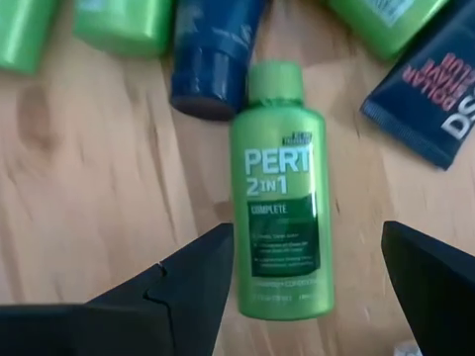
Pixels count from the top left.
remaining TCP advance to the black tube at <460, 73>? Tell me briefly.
About 33 millimeters along the axis.
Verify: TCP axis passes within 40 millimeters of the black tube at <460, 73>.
No
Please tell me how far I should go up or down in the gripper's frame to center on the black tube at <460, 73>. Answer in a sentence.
For the arm to point straight at the black tube at <460, 73>, its up/down shift in the gripper frame is 50 millimeters up.
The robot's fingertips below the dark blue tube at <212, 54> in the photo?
Yes.
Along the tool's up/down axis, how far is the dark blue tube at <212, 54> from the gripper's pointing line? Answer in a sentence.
I'd say 57 millimeters up.
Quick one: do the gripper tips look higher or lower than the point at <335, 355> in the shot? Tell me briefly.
The gripper tips are higher in the shot.
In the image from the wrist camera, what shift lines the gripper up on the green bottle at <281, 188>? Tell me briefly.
Approximately 11 millimeters to the left and 12 millimeters up.
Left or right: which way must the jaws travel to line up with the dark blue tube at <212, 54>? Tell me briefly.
From what I can see, left.
